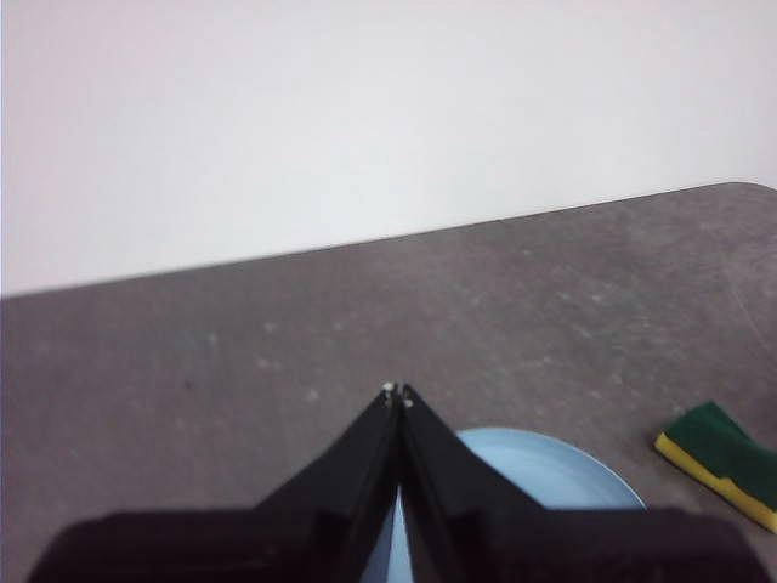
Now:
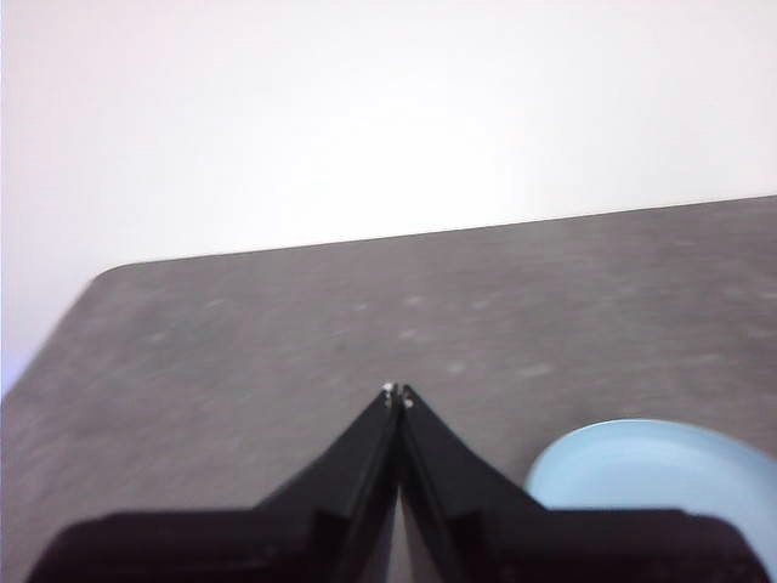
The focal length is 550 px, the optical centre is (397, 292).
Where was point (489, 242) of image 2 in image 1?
[349, 259]
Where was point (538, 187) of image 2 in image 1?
[393, 204]
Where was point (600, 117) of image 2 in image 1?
[444, 136]
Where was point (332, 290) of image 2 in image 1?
[183, 321]
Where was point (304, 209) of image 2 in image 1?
[150, 235]
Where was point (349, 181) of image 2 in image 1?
[198, 204]
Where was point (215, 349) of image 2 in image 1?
[47, 398]
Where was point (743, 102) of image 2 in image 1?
[569, 120]
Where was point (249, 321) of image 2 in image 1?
[88, 363]
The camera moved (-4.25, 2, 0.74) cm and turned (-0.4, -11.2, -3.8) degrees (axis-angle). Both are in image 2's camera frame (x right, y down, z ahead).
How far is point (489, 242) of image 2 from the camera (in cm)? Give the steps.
Same point in image 1: (349, 259)
Lens distortion: small
With the camera's turn undone = (349, 259) rotated by (0.4, 11.2, 3.8) degrees = (459, 256)
Parallax in x = 459 - 489 = -30 px
Pixels from centre = 459 - 397 = 62 px
Depth = (focal length * move right - pixels from centre * move ahead) / parallax = (550 * (-4.25) - 62 * 0.74) / (-30) = (-2337.5 - 45.88) / (-30) = -2383.38 / (-30) = 79.4 cm
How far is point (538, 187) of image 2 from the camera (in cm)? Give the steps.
Same point in image 1: (393, 204)
Lens distortion: small
With the camera's turn undone = (393, 204) rotated by (0.4, 11.2, 3.8) degrees = (508, 202)
Parallax in x = 508 - 538 = -30 px
Pixels from centre = 508 - 397 = 111 px
Depth = (focal length * move right - pixels from centre * move ahead) / parallax = (550 * (-4.25) - 111 * 0.74) / (-30) = (-2337.5 - 82.14) / (-30) = -2419.64 / (-30) = 80.7 cm
